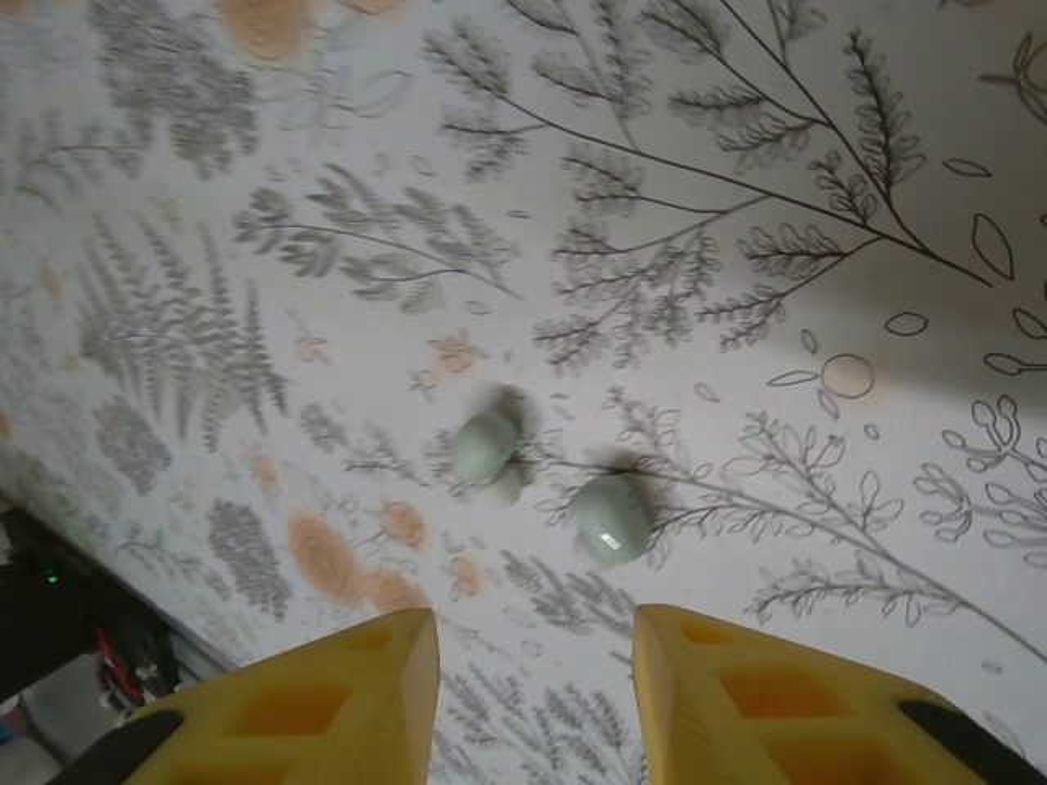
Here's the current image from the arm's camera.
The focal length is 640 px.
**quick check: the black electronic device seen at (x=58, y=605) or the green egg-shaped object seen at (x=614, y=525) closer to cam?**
The green egg-shaped object

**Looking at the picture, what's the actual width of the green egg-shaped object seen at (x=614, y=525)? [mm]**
16 mm

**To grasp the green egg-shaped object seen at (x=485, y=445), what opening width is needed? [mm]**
15 mm

